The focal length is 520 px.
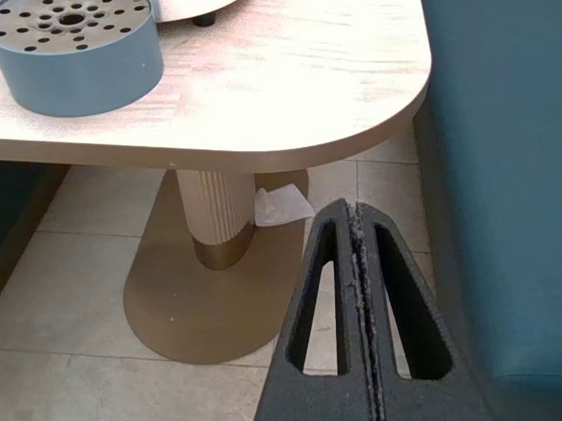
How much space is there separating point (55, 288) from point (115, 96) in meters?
0.911

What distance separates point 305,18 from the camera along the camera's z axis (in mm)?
491

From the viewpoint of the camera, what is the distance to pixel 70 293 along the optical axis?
3.812ft

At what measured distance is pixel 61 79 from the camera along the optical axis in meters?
0.366

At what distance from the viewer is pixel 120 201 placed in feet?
4.517

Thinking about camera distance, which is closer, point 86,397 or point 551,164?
point 551,164

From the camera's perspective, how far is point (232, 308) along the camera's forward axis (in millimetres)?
1140

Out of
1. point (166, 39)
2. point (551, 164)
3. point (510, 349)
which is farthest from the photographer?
point (551, 164)

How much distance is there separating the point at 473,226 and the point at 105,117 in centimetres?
53.7

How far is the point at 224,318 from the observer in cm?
112.4

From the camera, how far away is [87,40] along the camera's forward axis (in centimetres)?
37.1

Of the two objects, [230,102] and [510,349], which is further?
[510,349]

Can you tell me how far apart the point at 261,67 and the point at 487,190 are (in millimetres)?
468

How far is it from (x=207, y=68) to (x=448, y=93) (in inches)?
25.40

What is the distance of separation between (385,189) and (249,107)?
1.085 meters

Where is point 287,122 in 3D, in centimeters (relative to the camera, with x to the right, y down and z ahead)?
(0.5, -6.2, 37.6)

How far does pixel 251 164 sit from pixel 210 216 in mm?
741

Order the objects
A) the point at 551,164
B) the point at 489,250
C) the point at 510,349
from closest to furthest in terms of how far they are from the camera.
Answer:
the point at 510,349 → the point at 489,250 → the point at 551,164

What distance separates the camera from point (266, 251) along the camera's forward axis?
1.250m

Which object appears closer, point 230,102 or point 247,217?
point 230,102

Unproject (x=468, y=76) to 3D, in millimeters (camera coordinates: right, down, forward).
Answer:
(353, -252, 968)

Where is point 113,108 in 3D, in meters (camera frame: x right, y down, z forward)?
(-0.123, -0.075, 0.393)

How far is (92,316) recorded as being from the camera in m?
1.122
